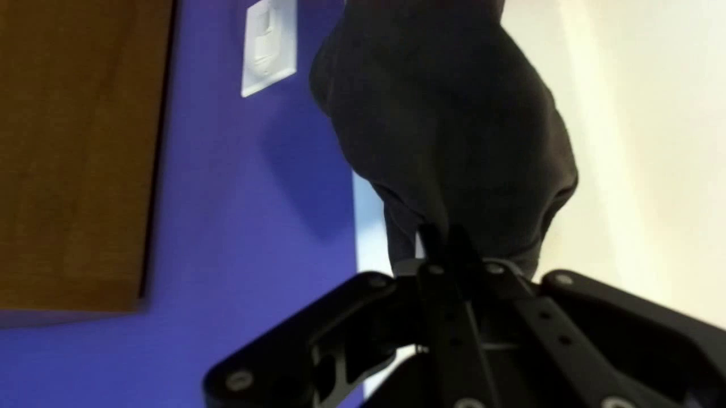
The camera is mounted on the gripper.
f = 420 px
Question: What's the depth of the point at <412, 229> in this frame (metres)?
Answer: about 0.177 metres

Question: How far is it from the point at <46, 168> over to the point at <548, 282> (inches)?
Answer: about 19.5 inches

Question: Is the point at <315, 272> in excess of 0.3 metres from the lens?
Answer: yes

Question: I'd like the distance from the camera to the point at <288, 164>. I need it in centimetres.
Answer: about 41.5 centimetres

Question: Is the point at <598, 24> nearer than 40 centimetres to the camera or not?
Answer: yes

